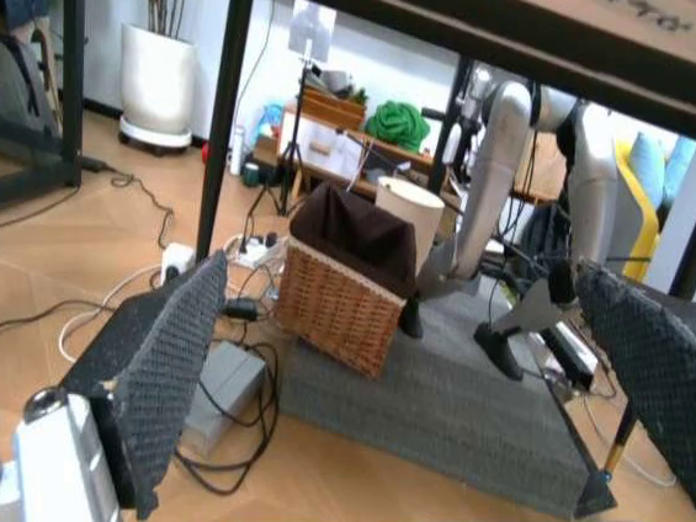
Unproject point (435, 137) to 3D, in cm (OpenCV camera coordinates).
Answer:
(54.7, -57.7, 244.8)

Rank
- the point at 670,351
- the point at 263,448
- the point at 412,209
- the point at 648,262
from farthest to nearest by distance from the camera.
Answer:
the point at 648,262
the point at 412,209
the point at 263,448
the point at 670,351

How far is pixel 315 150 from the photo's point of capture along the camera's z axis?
232.1cm

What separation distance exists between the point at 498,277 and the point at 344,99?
114.2cm

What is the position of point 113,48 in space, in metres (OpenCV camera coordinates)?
(-1.511, -1.031, 2.571)

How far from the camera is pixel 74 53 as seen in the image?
1532 mm

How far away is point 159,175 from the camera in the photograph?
210.3 centimetres

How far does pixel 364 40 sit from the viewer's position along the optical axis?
2.47 meters

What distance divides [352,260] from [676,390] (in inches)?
34.15

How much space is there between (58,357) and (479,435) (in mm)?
1026

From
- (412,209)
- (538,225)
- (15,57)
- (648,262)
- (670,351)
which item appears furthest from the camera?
(538,225)

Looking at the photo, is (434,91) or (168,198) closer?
(168,198)

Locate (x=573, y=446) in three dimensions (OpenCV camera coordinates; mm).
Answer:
(596, 367, 1028)

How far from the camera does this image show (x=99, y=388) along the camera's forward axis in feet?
0.22

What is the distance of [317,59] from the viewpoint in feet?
6.55

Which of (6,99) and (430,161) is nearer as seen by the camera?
(6,99)

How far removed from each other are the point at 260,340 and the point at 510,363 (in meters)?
0.78

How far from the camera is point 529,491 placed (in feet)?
3.21

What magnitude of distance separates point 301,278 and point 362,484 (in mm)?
388

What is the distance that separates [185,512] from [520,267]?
6.257 ft

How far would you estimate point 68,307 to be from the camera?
1.10 metres

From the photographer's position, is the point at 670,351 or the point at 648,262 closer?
the point at 670,351

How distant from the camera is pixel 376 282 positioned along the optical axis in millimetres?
958
